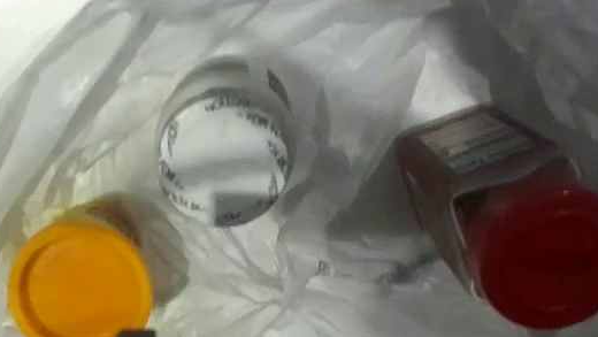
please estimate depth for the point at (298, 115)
327 mm
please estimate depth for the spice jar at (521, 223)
243 mm
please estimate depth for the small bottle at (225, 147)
248 mm
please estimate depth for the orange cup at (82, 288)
291 mm
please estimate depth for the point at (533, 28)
289 mm
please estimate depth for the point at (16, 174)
286 mm
